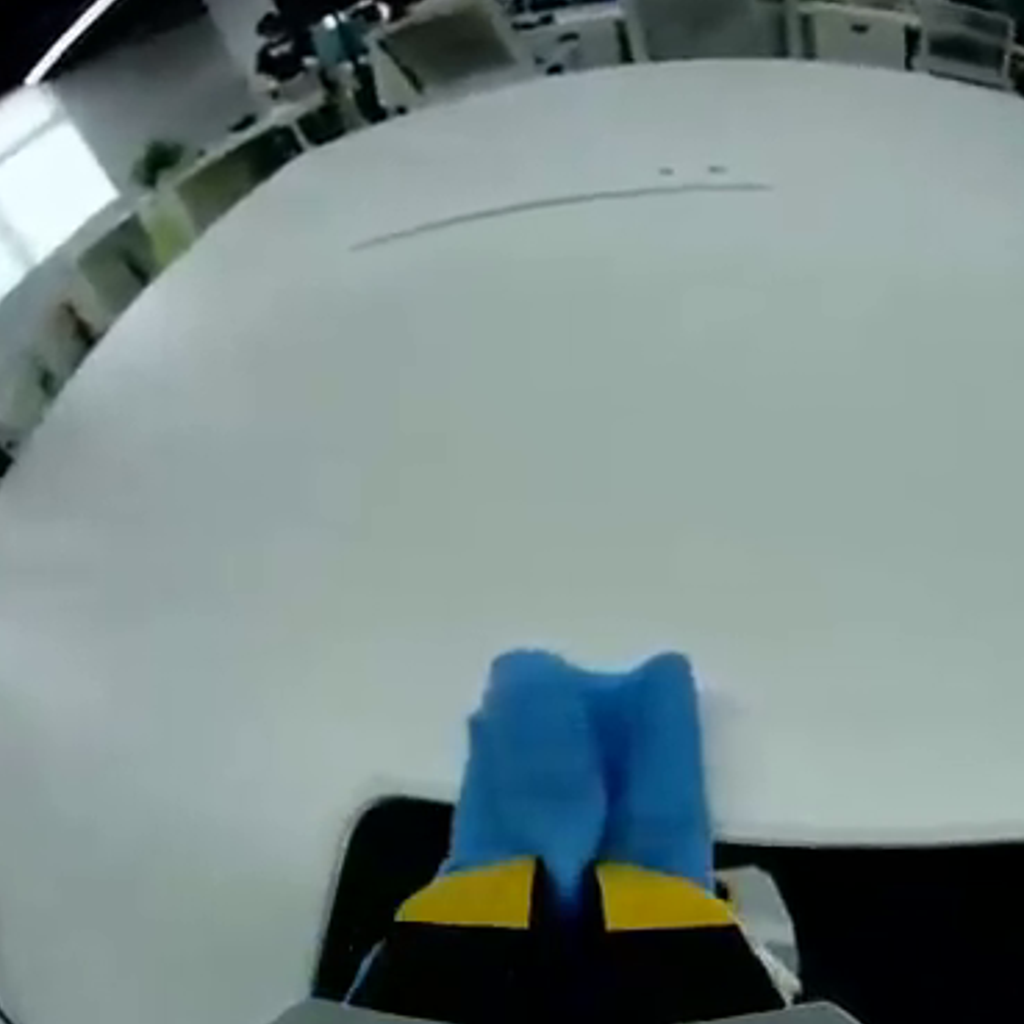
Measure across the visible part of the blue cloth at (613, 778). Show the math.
Physical span ≈ 5.0 cm
Endpoints: (465, 773), (701, 782)
Apparent span = √((701 - 465)² + (782 - 773)²) = 236 px
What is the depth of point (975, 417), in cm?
16.5
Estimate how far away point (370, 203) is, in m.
0.448
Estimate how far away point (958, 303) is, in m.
0.196
